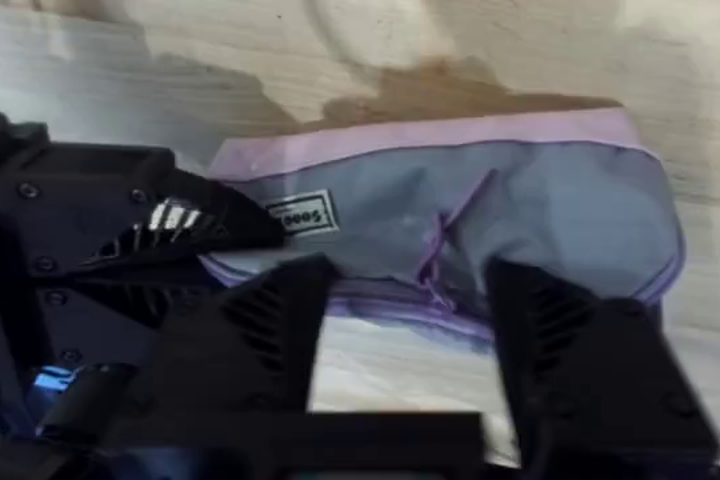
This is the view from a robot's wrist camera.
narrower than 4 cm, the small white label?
Yes.
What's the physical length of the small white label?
2.7 cm.
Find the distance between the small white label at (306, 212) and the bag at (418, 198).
5.3 cm.
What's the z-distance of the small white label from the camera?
22.7 cm.
